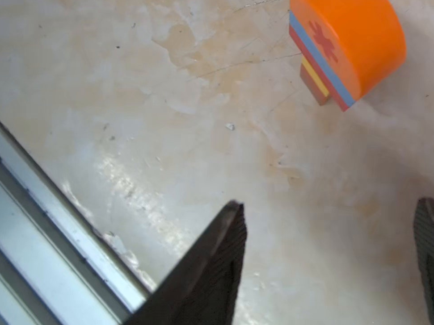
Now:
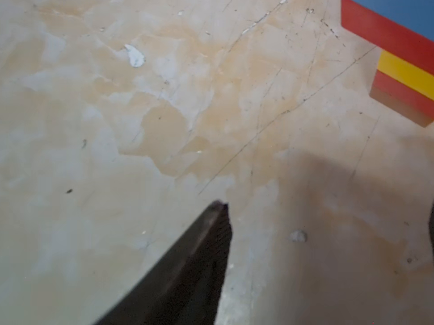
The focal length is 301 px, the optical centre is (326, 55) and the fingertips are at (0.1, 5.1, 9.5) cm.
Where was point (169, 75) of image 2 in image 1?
[194, 10]
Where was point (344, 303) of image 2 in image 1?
[238, 167]
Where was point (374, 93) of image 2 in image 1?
[301, 75]
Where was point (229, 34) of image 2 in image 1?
[237, 2]
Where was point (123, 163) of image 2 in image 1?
[151, 46]
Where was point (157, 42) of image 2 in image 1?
out of view
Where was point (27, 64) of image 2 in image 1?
out of view
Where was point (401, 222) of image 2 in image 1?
[285, 144]
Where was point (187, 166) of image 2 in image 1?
[186, 64]
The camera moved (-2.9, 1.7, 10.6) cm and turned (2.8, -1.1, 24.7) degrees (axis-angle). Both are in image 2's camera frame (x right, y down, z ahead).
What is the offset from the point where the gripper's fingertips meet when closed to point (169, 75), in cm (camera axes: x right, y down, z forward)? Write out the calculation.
In image 1: (194, 10)
Lens distortion: small, but non-square pixels can throw off triangulation
Depth ≈ 16.4 cm
Right of the camera = (x − centre x) × depth / focal length = (169 − 326) × 16.4 / 301 = -8.6 cm
Down from the camera = (y − centre y) × depth / focal length = (75 − 55) × 16.4 / 301 = 1.1 cm
From the fingertips = (right, down, depth) − fingertips = (-8.6, 1.1, 16.4) − (0.1, 5.1, 9.5) = (-8.7, -4.0, 6.9) cm
Between the fingers? no
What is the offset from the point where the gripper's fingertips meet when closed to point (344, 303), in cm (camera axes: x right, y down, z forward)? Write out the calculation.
In image 1: (238, 167)
Lens distortion: small
Corrected for the turn = (238, 167) rotated by (-2.8, 1.1, -24.7) degrees = (301, 209)
Disparity in y = 209 − 303 = -94 px
Pixels from centre = 209 − 55 = 154 px
Depth = (focal length × move down − pixels from centre × move ahead) / disparity = (301 × 1.7 − 154 × 10.6) / (-94) = (511.7 − 1632.4) / (-94) = -1120.7 / (-94) = 11.9 cm
Right of the camera ≈ 0.7 cm
Down from the camera ≈ 9.2 cm
From the fingertips = (right, down, depth) − fingertips = (0.7, 9.2, 11.9) − (0.1, 5.1, 9.5) = (0.6, 4.1, 2.4) cm
Between the fingers? no
